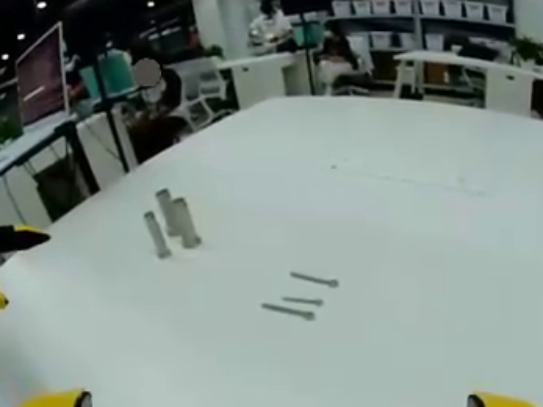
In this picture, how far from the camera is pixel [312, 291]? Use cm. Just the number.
31.3
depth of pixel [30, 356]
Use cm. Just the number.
27.6
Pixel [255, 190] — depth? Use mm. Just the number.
533
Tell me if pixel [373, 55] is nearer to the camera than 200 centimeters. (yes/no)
No
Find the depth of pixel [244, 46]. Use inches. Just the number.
216.2
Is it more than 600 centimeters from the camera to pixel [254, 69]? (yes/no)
No
